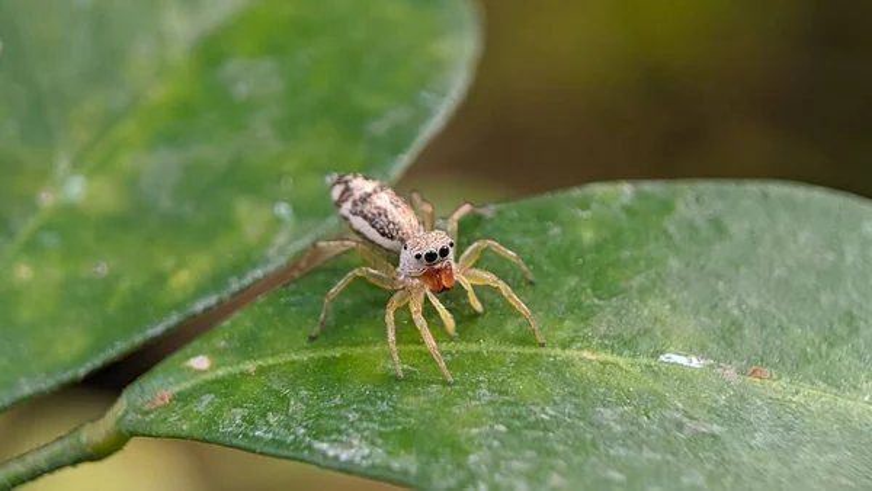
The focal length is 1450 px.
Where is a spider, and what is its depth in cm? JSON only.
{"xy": [413, 253], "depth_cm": 6.5}
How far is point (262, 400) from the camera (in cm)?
5.4
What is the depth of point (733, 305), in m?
0.056
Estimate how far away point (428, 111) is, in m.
0.064
